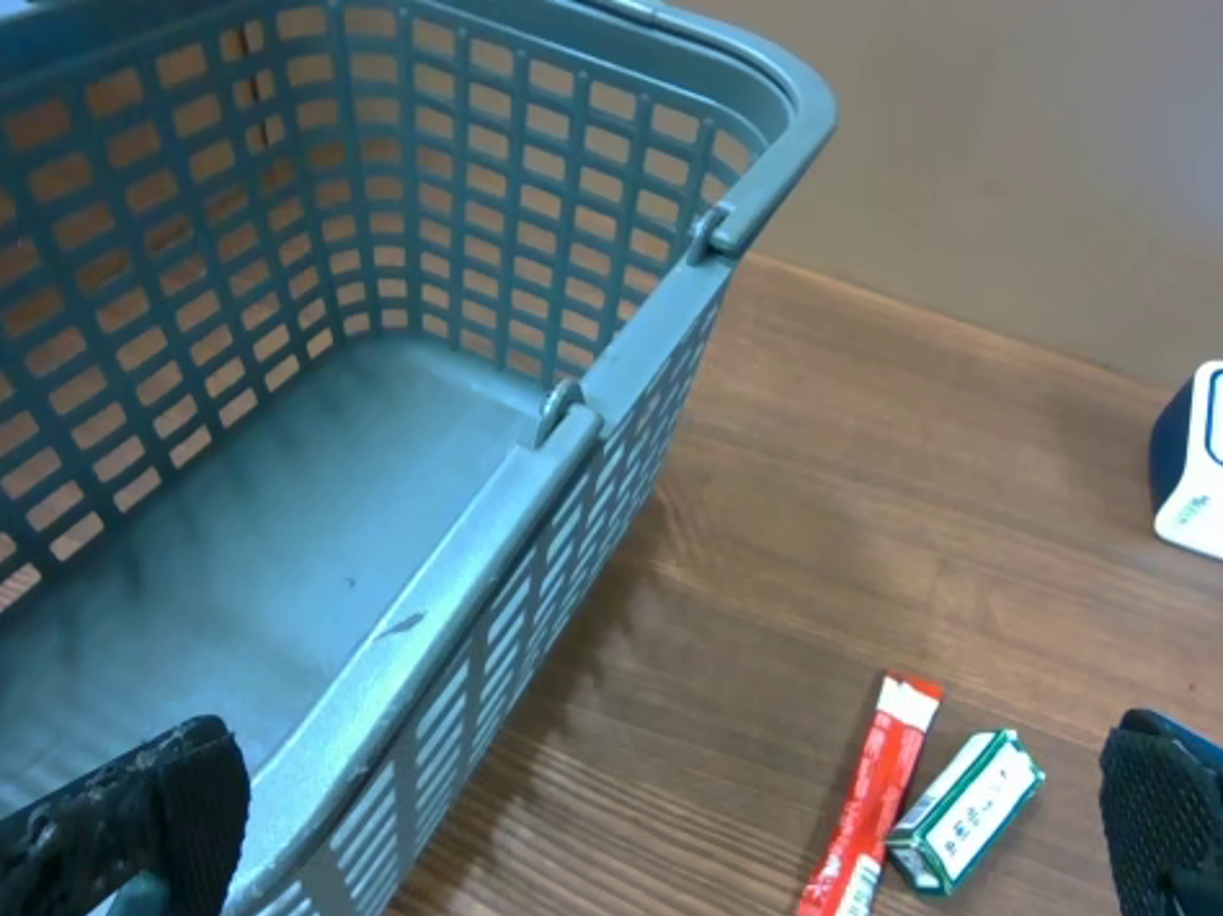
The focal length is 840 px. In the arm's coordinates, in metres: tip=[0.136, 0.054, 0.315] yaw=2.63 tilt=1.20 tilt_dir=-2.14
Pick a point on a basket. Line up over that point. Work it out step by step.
Basket: pixel (628, 388)
Where the gripper would land: below the picture
Gap right in the picture: about -0.005 m
Gap up in the picture: about 0.121 m
Picture right, in the arm's axes = (cos(yaw), sin(yaw)) = (cos(2.63), sin(2.63)) = (-0.872, 0.490)
Picture up, in the arm's axes = (-sin(yaw), cos(yaw)) = (-0.490, -0.872)
Move = gap right * picture right + gap up * picture up = -0.005 * (-0.872, 0.490) + 0.121 * (-0.490, -0.872) = (-0.055, -0.108) m
Target = tip + move = (0.136, 0.054) + (-0.055, -0.108) = (0.081, -0.054) m
Distance to move = sqrt((-0.055)^2 + (-0.108)^2) = 0.121 m
Lined up already (within 0.02 m)? 0.121 >= 0.02, so no
